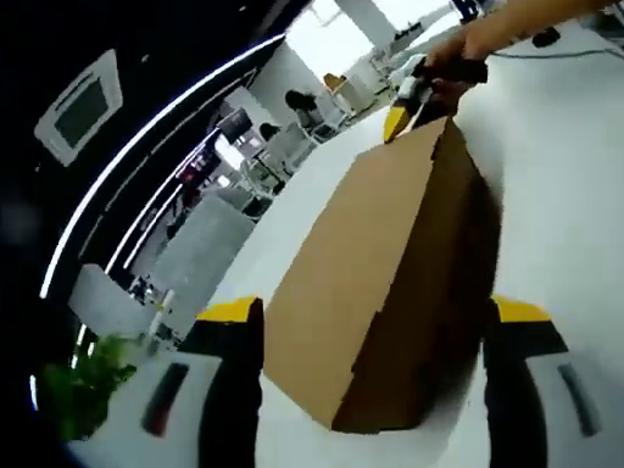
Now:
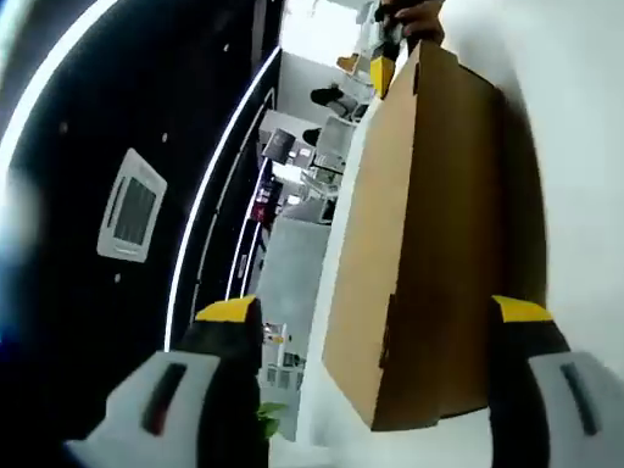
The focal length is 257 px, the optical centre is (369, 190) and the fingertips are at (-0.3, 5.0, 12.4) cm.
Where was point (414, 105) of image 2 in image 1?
[429, 169]
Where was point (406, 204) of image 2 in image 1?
[405, 247]
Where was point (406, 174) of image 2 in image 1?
[408, 224]
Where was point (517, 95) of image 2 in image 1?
[498, 190]
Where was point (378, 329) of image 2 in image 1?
[354, 336]
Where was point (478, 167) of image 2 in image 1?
[450, 241]
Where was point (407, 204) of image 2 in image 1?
[406, 247]
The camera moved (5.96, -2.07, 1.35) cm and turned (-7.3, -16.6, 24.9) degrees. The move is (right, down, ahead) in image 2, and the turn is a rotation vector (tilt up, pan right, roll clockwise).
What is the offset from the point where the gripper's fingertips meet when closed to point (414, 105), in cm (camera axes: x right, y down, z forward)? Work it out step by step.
Same point in image 1: (429, 169)
Lens distortion: small
With the camera's turn undone = (429, 169) rotated by (7.3, 16.6, -24.9) degrees = (491, 88)
Parallax in x = 491 − 414 = 77 px
Pixels from centre = 491 − 369 = 122 px
Depth = (focal length × move right − pixels from centre × move ahead) / parallax = (257 × 5.96 − 122 × 1.35) / 77 = (1531.72 − 164.7) / 77 = 1367.02 / 77 = 17.8 cm
Right of the camera ≈ 3.3 cm
Down from the camera ≈ -6.2 cm
Offset = (right, down, depth) − fingertips = (3.3, -6.2, 17.8) − (-0.3, 5.0, 12.4) = (3.6, -11.2, 5.4) cm
Between the fingers? no
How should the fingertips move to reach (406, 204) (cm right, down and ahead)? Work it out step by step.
Same point in image 1: (405, 247)
Lens distortion: small
With the camera's turn undone = (405, 247) rotated by (7.3, 16.6, -24.9) degrees = (499, 179)
Parallax in x = 499 − 406 = 93 px
Pixels from centre = 499 − 369 = 130 px
Depth = (focal length × move right − pixels from centre × move ahead) / parallax = (257 × 5.96 − 130 × 1.35) / 93 = (1531.72 − 175.5) / 93 = 1356.22 / 93 = 14.6 cm
Right of the camera = (x − centre x) × depth / focal length = (406 − 369) × 14.6 / 257 = 2.1 cm
Down from the camera = (y − centre y) × depth / focal length = (204 − 190) × 14.6 / 257 = 0.8 cm
Offset = (right, down, depth) − fingertips = (2.1, 0.8, 14.6) − (-0.3, 5.0, 12.4) = (2.4, -4.2, 2.2) cm
Between the fingers? no
